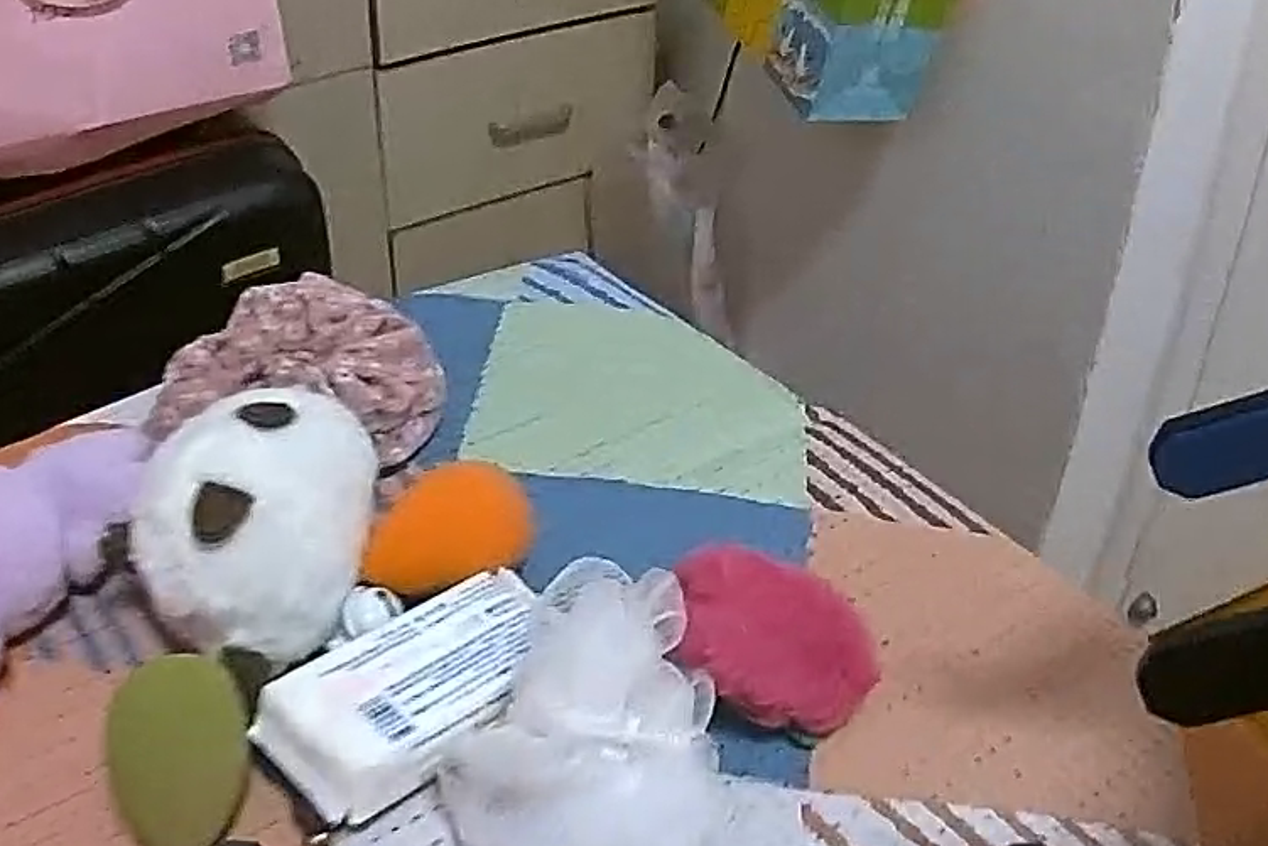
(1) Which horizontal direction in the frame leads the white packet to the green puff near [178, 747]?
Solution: Left
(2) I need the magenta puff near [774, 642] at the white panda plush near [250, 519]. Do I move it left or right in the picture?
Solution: Left
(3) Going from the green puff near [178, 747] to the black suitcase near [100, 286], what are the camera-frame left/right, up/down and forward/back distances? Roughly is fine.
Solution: Left by 11 inches, up by 10 inches, forward by 22 inches
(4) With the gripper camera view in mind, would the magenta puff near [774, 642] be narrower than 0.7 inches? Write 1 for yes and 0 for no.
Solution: 0
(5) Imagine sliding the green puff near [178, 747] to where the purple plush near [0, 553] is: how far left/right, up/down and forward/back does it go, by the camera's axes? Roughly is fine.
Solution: Left by 3 inches, up by 2 inches, forward by 2 inches
